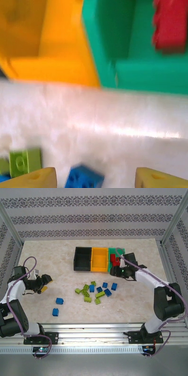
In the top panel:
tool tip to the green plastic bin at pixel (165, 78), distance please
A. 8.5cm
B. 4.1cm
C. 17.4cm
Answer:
A
